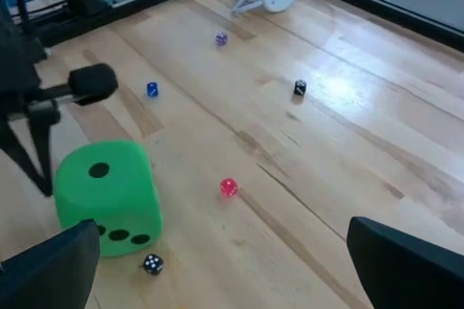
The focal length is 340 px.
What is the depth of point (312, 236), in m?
0.32
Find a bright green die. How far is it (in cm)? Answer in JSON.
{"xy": [105, 193], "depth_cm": 27.0}
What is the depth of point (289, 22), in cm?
55.6
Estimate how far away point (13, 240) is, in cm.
34.0
